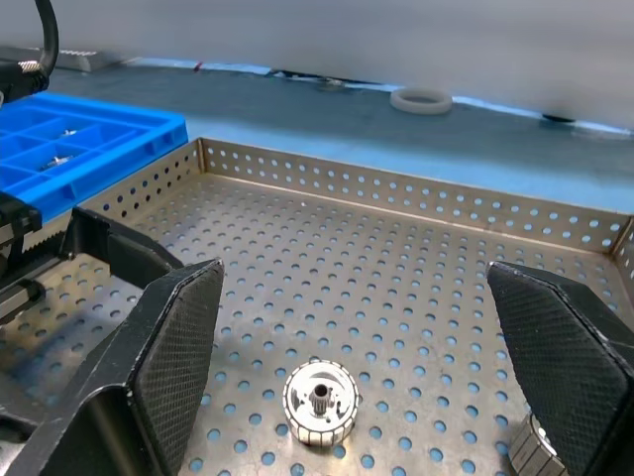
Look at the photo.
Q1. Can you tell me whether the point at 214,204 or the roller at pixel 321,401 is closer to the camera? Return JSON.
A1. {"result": "roller at pixel 321,401"}

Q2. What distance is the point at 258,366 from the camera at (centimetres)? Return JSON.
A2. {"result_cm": 22.6}

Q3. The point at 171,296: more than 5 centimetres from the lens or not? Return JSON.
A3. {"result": true}

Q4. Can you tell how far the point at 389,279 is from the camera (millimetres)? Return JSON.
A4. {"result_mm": 289}

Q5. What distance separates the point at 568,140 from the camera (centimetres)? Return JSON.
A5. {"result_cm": 51.6}

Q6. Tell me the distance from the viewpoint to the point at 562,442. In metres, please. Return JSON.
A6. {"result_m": 0.071}

